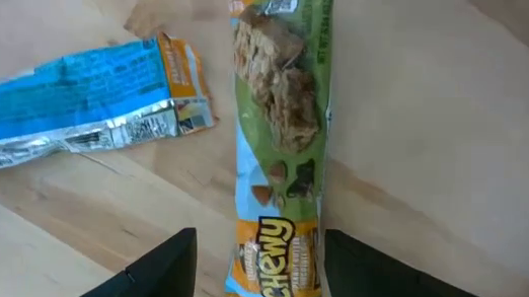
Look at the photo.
1. Would the test x > width / 2 evaluate to true for the bright blue bar at (47, 113)?
a) no b) yes
a
2. Suppose the lens faces north horizontally: is the bright blue bar at (47, 113) more to the west or east of the image centre?
a) west b) east
a
